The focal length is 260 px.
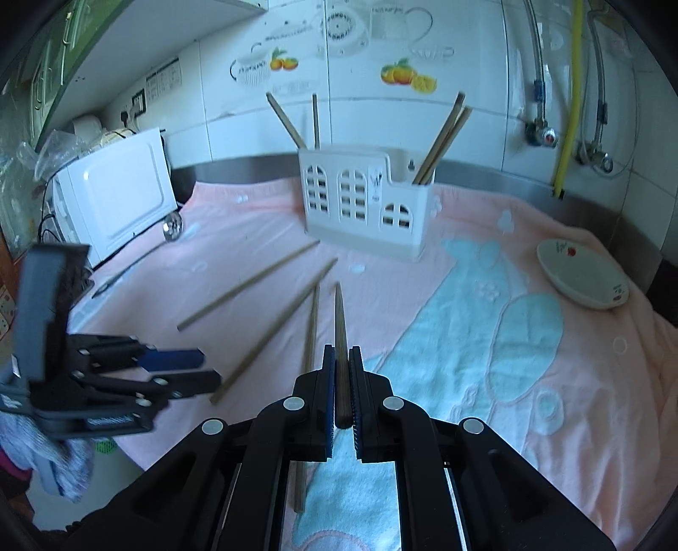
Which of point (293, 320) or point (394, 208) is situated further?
point (394, 208)

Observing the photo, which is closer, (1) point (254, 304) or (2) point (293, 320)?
(2) point (293, 320)

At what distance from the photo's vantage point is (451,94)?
1.069 ft

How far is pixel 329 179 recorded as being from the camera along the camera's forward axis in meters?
0.336

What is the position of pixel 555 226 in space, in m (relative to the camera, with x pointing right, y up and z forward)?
(0.393, 0.113, 0.339)

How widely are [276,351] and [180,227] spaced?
379 mm

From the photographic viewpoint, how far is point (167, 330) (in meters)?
0.257

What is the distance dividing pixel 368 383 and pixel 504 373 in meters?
0.184

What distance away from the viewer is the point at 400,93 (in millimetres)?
356

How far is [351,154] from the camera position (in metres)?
0.297

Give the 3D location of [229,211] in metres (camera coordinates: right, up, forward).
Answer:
(-0.241, 0.170, 0.521)

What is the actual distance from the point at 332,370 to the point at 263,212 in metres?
0.470

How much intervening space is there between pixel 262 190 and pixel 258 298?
0.323 meters

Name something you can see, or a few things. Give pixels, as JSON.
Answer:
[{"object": "chopstick", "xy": [340, 322]}, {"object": "printed notice", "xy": [163, 83]}]

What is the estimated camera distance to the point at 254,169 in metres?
0.515

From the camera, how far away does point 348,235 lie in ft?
1.225

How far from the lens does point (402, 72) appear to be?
1.074ft
